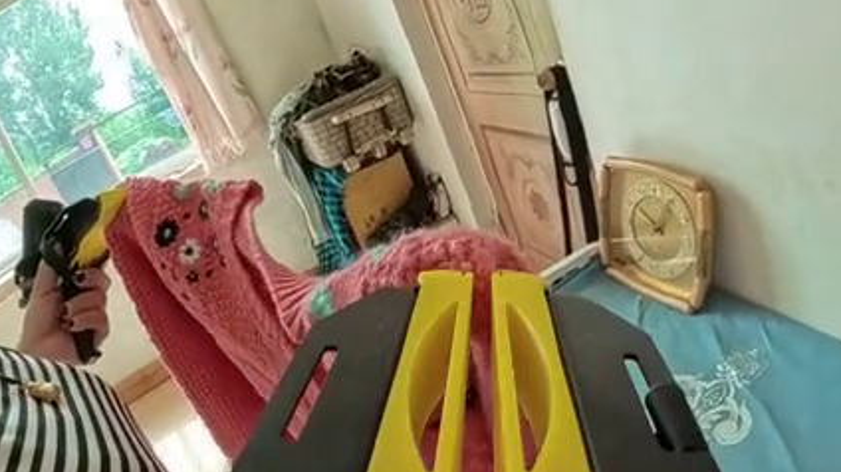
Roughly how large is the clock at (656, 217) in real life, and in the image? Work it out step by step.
Actual size ≈ 35.1 cm
Opposite edges: (656, 163), (656, 300)
Apparent size = 300 - 163 = 137 px
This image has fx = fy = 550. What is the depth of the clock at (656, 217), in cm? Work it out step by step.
Distance = focal length · actual size / apparent size = 550 · 35.1 / 137 = 140.9 cm
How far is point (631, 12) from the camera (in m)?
1.148
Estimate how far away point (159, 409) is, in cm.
268.3
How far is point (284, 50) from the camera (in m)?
2.847
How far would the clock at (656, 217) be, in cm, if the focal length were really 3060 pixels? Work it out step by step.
Distance = focal length · actual size / apparent size = 3060 · 35.1 / 137 = 784.0 cm
